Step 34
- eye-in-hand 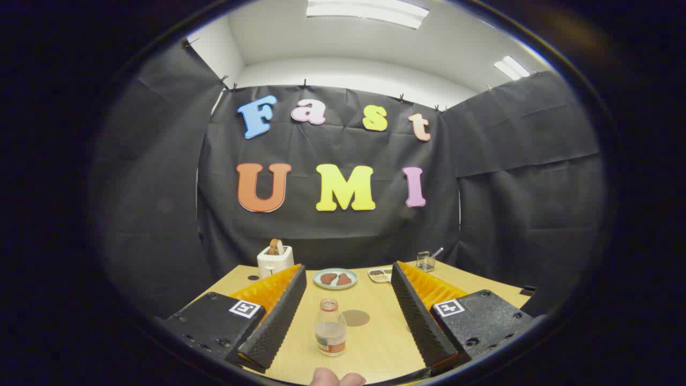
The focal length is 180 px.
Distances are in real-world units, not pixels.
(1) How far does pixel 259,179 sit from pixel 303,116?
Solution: It comes to 54.6 cm.
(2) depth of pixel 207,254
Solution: The camera is 73.8 cm from pixel 207,254.
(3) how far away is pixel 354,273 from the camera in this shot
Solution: Estimated at 73.4 cm.
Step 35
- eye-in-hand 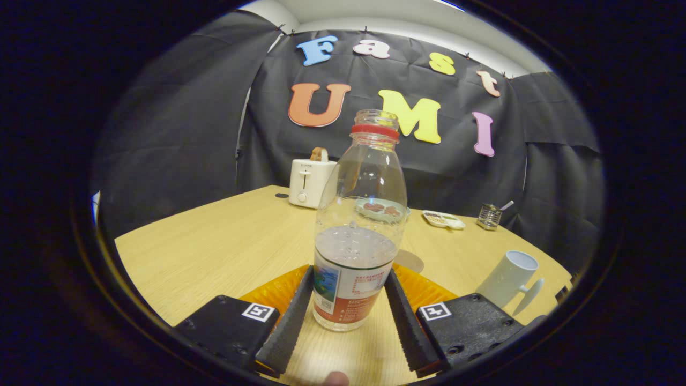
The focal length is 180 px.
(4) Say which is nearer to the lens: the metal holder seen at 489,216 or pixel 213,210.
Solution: The closer one is pixel 213,210.
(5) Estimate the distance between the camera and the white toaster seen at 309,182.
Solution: 51.2 cm.
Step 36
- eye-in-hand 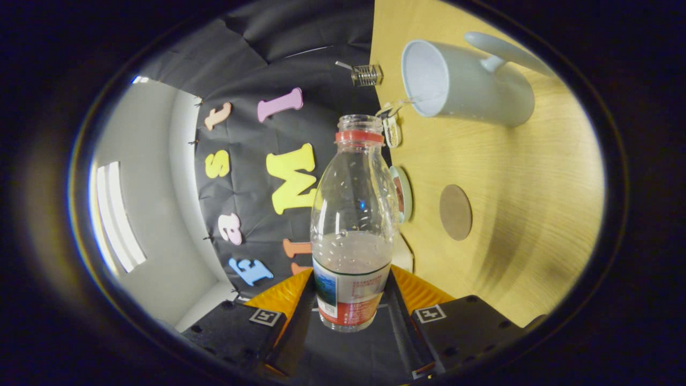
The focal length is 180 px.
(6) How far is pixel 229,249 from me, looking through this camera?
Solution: Somewhere near 103.1 cm.
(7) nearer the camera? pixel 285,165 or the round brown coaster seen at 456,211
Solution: The closer one is the round brown coaster seen at 456,211.
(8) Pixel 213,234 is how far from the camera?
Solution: That's 104.2 cm.
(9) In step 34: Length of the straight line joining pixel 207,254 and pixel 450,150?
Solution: It comes to 195.7 cm.
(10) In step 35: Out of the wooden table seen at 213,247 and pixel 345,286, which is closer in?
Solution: The closer one is pixel 345,286.
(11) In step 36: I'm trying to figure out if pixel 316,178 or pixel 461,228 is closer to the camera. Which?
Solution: That's pixel 461,228.
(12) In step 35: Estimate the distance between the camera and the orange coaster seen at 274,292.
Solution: It's roughly 9.5 cm from the lens.
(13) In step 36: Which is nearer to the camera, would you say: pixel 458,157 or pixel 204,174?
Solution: Pixel 458,157, I think.
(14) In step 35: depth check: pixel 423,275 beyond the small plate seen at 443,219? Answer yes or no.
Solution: no
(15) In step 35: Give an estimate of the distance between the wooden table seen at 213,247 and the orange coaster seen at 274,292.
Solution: 24.1 cm or so.
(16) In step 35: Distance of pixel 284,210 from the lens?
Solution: Roughly 48.2 cm from the viewpoint.
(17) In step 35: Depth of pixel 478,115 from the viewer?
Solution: Somewhere near 69.1 cm.
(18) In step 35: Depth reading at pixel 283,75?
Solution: It's roughly 70.2 cm from the lens.
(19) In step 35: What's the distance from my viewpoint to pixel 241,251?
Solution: Roughly 25.0 cm.
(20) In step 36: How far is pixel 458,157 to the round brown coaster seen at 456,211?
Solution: The distance is about 11.1 cm.
